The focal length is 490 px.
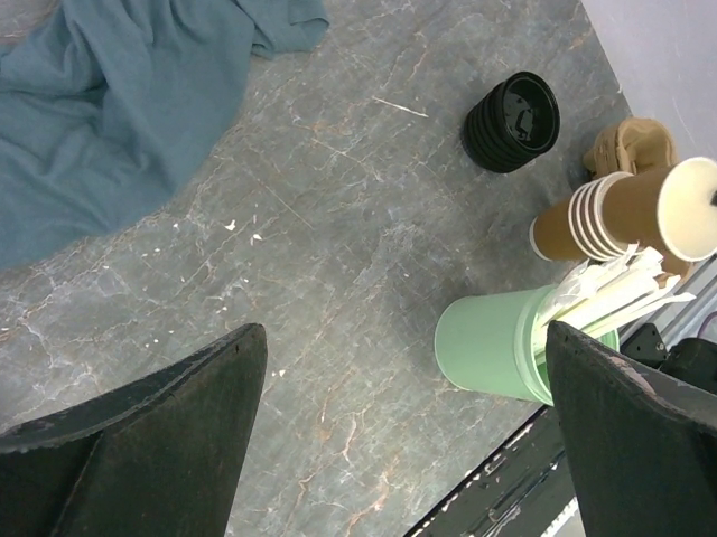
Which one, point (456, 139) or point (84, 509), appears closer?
point (84, 509)

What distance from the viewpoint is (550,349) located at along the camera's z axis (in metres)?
0.138

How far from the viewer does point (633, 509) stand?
0.085 m

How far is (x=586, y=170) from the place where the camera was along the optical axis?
25.07 inches

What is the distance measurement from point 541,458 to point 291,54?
53.0 cm

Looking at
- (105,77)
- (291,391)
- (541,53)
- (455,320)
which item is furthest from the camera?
(541,53)

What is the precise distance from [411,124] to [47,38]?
0.330 meters

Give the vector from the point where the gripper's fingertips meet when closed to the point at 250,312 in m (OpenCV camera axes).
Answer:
(-0.112, 0.022, 0.308)

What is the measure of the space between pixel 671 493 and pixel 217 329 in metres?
0.411

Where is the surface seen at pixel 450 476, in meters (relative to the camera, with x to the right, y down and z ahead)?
(0.100, 0.223, 0.510)

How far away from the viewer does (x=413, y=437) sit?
1.641 feet

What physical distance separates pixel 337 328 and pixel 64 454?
42.0cm

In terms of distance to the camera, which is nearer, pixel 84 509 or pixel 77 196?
pixel 84 509

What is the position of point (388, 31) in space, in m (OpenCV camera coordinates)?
(0.035, -0.268, 0.545)

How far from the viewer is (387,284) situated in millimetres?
509

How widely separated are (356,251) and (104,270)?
22.2cm

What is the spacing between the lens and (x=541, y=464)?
0.552m

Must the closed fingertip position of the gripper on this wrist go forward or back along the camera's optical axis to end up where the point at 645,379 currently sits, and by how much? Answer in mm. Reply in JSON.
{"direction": "back", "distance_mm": 59}

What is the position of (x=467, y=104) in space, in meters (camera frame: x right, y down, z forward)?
(0.133, -0.199, 0.575)

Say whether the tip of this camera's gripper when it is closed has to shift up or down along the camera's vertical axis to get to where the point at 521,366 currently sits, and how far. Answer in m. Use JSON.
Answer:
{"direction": "down", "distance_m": 0.062}

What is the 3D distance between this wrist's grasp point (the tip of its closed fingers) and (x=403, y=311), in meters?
0.367

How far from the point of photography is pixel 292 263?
47.6cm

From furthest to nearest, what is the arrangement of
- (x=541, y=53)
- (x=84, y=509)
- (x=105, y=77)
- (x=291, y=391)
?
(x=541, y=53), (x=291, y=391), (x=105, y=77), (x=84, y=509)

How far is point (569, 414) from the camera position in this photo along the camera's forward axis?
11.9cm

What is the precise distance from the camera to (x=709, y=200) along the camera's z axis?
390 millimetres

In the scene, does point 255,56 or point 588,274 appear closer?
point 588,274

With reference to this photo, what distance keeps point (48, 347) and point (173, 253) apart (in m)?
0.115
